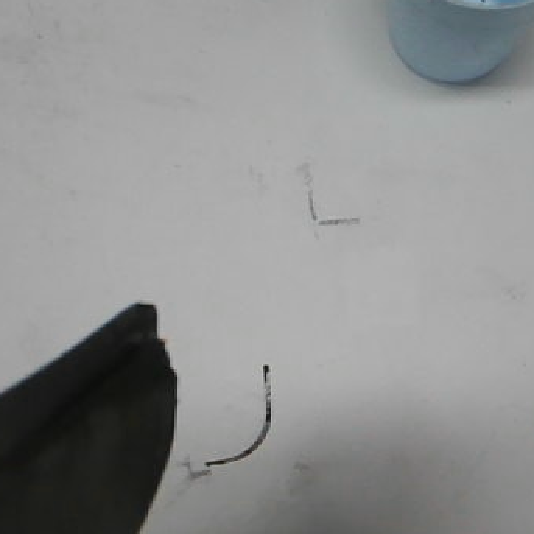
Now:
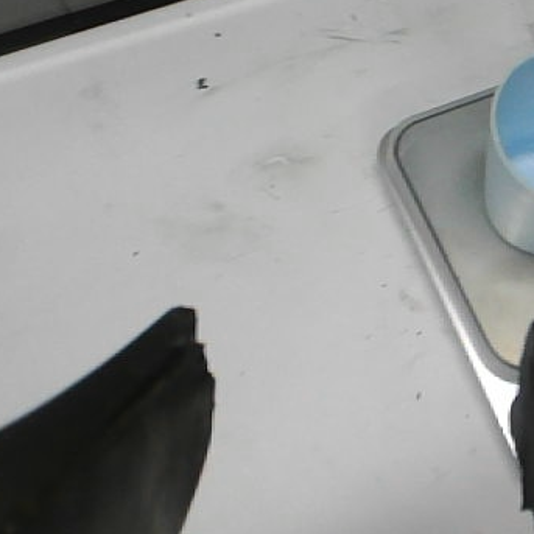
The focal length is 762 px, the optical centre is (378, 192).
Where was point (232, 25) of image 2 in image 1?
out of view
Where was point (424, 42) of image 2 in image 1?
out of view
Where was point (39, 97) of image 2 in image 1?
out of view
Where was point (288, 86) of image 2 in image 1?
out of view
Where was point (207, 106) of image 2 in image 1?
out of view
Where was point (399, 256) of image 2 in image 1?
out of view
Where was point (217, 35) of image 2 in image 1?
out of view
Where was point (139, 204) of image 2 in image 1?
out of view
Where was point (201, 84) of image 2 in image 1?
out of view
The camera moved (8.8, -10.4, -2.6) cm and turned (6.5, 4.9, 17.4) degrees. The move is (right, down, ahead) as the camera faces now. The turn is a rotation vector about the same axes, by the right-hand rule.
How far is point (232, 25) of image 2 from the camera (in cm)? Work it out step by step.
Same point in image 1: out of view, so can't triangulate
Estimated depth ≈ 46.6 cm
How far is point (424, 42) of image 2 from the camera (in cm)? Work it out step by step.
Same point in image 1: out of view, so can't triangulate
Estimated depth ≈ 46.5 cm
